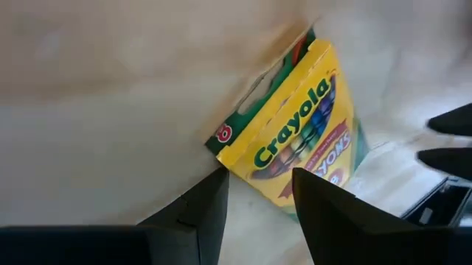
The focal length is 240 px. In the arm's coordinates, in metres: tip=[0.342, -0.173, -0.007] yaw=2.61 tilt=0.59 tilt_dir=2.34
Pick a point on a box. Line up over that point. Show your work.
Box: pixel (276, 199)
Going straight down, the gripper lands at: (260, 176)
Error right in the picture ≈ 0.010 m
Error up in the picture ≈ -0.017 m
Picture right, in the arm's axes = (cos(yaw), sin(yaw)) = (cos(2.61), sin(2.61)) = (-0.862, 0.507)
Picture up, in the arm's axes = (-sin(yaw), cos(yaw)) = (-0.507, -0.862)
Move = error right * picture right + error up * picture up = 0.010 * (-0.862, 0.507) + (-0.017) * (-0.507, -0.862) = (0.000, 0.020) m
New position = tip + move = (0.342, -0.173) + (0.000, 0.020) = (0.342, -0.153) m
Length of the move = sqrt(0.000^2 + 0.020^2) = 0.02000 m
Lined up before the move (within 0.02 m)? 0.02000 >= 0.02, so no
